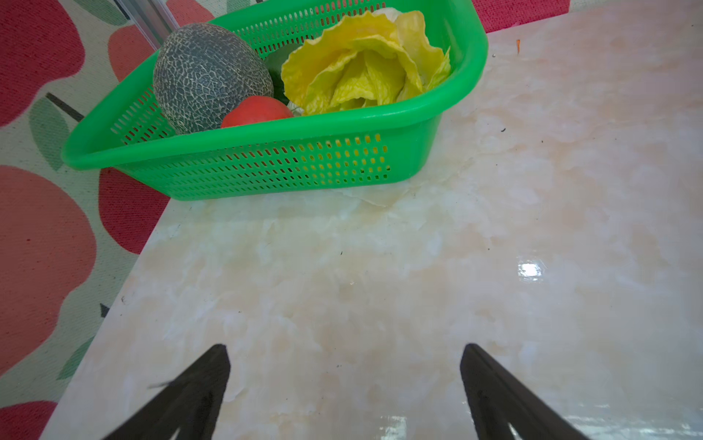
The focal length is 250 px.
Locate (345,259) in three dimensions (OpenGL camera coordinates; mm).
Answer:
(-3, -33, -204)

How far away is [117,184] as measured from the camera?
285mm

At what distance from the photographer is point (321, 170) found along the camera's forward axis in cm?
21.5

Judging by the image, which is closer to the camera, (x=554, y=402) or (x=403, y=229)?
(x=554, y=402)

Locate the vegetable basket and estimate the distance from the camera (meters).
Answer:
(266, 131), 0.171 meters

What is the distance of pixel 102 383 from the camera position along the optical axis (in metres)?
0.199

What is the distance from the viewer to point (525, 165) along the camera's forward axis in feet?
0.690

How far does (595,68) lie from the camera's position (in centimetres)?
25.1

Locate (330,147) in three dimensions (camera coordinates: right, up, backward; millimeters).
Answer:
(-14, 49, -187)

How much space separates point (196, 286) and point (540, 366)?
0.871 feet

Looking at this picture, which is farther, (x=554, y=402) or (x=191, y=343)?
(x=191, y=343)

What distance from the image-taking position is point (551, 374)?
0.443ft

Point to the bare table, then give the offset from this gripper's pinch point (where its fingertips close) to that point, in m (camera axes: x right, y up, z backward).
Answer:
(379, 266), offset (0.024, 0.013, -0.098)

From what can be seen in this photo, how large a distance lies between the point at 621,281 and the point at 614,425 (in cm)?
7.6

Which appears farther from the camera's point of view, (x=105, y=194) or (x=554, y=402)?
(x=105, y=194)

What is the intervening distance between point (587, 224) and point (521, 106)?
133mm

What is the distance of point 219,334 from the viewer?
19.6cm

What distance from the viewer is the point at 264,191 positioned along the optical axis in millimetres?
258

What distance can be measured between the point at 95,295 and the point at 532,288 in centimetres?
40.6
